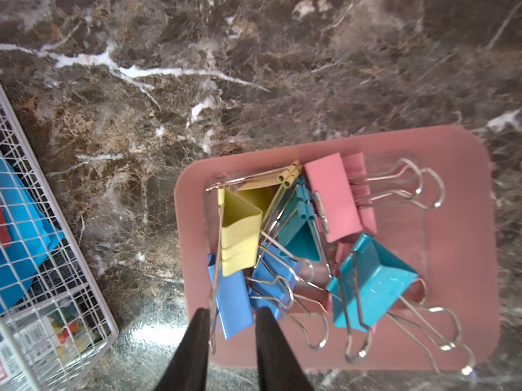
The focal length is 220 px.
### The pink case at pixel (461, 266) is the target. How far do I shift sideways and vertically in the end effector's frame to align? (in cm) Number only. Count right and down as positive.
[17.0, 2.7]

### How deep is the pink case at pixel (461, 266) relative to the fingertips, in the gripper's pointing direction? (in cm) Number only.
6.1

